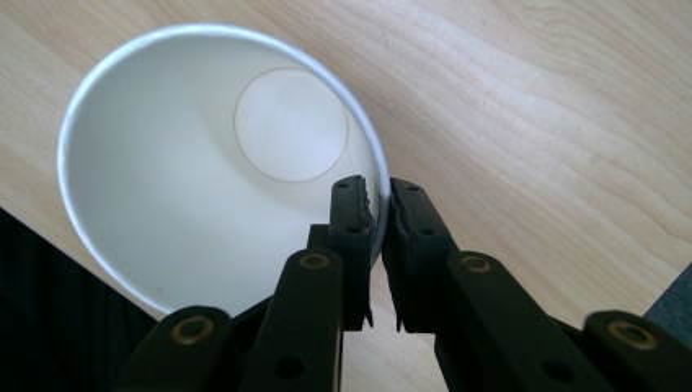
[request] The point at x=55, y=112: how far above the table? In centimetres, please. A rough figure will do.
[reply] 0 cm.
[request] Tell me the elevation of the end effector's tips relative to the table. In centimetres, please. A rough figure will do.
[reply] 10 cm.
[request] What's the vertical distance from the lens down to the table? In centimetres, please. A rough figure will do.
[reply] 21 cm.
